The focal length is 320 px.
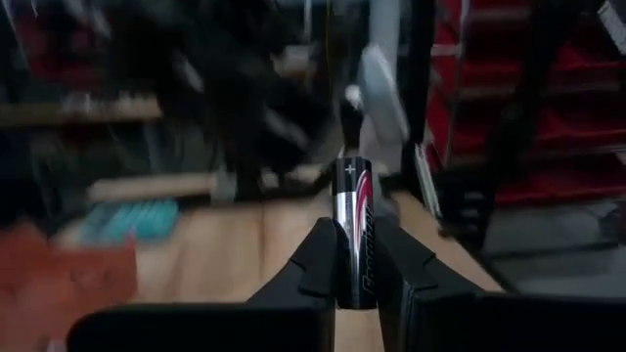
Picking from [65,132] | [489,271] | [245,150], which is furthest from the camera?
[65,132]

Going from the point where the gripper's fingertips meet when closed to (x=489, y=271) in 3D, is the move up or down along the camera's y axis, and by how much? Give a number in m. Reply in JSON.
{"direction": "down", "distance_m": 0.119}

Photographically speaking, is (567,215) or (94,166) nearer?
(567,215)

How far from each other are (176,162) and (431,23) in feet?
8.689

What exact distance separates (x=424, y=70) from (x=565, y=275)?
5.603ft

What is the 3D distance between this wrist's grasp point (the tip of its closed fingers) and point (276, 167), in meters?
0.126

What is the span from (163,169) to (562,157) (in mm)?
2956

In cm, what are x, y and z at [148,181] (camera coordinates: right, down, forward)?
(-42.5, 0.7, 80.2)

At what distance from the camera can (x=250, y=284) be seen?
46.4 centimetres

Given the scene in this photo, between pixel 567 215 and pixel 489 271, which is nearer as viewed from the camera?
pixel 489 271

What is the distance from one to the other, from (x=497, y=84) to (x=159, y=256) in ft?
5.153

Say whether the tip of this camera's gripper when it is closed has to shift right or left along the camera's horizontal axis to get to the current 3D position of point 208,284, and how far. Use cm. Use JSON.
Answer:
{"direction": "left", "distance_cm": 16.6}

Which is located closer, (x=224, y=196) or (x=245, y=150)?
(x=245, y=150)

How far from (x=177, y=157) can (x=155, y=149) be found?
195 mm

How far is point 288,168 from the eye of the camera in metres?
0.229

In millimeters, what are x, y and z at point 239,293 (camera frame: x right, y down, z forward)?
(-107, 162, 445)

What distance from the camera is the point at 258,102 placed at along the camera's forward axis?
0.668 feet

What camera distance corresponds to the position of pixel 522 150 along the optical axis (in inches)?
27.16

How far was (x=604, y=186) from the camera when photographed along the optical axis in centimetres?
179.8

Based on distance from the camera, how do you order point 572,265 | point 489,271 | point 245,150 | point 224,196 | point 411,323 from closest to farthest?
1. point 411,323
2. point 245,150
3. point 489,271
4. point 224,196
5. point 572,265

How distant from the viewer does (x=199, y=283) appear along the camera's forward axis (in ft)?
1.530

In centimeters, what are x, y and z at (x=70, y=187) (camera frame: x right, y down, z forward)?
(-184.8, 6.4, 236.9)

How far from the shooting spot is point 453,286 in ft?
0.201

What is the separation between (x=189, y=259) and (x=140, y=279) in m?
0.075

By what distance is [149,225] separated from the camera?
0.577 m

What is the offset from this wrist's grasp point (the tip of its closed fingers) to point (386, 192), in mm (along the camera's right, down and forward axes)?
(153, 11, 614)

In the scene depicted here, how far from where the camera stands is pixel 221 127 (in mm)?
198
